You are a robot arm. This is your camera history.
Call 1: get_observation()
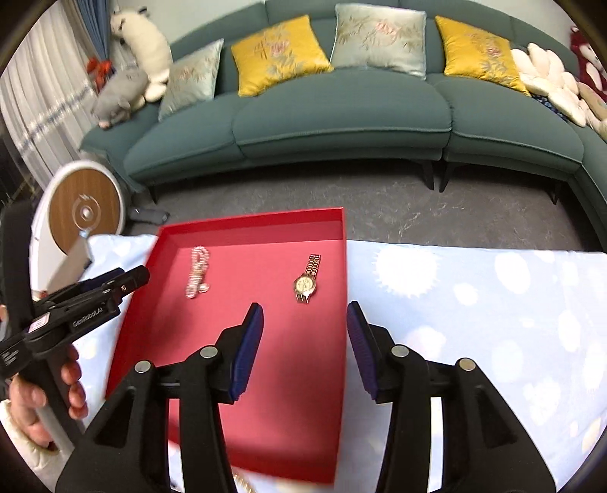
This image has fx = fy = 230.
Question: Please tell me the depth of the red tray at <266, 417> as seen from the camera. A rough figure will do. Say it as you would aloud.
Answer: sixteen centimetres

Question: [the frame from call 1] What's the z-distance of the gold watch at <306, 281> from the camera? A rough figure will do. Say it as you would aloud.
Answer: twenty-two centimetres

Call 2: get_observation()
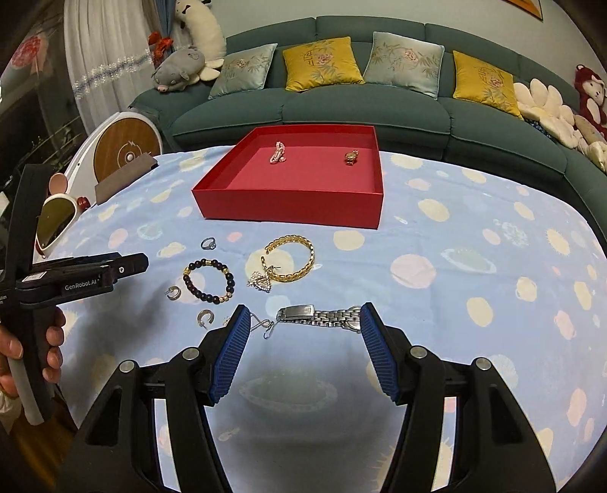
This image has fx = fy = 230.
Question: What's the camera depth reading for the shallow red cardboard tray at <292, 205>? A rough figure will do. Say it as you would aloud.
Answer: twenty-six centimetres

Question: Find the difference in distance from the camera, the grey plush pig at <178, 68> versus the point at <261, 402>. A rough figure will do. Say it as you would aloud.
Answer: seventy-seven centimetres

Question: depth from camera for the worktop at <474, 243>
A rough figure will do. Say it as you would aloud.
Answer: twenty-three centimetres

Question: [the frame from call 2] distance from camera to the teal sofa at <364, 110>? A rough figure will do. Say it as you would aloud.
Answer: seventy-eight centimetres

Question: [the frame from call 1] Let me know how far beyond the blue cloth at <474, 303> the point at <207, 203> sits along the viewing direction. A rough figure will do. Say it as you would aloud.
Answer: eighty-seven centimetres

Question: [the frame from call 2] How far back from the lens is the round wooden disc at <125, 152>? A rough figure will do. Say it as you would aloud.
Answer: eighty-eight centimetres

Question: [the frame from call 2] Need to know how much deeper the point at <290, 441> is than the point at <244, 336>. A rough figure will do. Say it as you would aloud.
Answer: two centimetres

